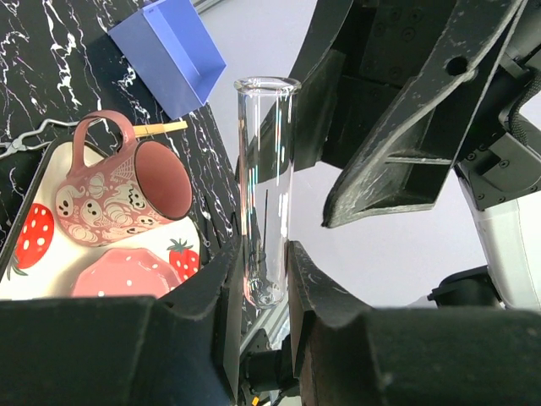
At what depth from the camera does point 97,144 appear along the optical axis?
0.426 meters

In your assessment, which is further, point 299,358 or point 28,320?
point 299,358

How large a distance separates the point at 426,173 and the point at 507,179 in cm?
12.7

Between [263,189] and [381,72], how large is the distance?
0.326ft

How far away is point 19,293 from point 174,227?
237 millimetres

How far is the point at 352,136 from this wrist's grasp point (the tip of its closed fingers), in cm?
8.2

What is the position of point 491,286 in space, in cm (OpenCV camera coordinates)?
(27.5, 10.0, 40.8)

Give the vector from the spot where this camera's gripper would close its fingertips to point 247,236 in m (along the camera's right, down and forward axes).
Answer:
(-0.008, -0.007, -0.020)

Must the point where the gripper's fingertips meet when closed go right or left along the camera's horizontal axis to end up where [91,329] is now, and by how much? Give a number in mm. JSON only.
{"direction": "left", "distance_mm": 16}

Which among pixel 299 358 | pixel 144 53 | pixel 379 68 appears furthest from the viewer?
pixel 144 53

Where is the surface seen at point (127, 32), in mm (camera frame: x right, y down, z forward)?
(-224, -269, 505)

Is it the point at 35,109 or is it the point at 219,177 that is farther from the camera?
the point at 219,177

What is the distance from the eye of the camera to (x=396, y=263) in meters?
0.770

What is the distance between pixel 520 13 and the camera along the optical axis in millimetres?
132

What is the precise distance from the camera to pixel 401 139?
5.26 inches

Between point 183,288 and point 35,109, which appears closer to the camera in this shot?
point 183,288

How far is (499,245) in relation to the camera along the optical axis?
30.8 cm

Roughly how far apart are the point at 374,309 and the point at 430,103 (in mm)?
110

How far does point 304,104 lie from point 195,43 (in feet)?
2.183

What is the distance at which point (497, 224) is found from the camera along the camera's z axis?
0.945 ft

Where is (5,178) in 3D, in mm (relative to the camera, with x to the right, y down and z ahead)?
(-253, -26, 310)

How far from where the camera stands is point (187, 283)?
0.303 feet

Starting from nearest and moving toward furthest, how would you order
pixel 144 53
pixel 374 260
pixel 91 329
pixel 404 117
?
pixel 91 329 < pixel 404 117 < pixel 144 53 < pixel 374 260

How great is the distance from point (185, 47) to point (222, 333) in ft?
2.552

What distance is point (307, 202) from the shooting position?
0.805m

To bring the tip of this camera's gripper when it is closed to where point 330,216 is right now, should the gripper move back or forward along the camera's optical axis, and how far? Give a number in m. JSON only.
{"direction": "back", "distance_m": 0.035}

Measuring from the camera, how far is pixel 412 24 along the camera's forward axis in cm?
15.4
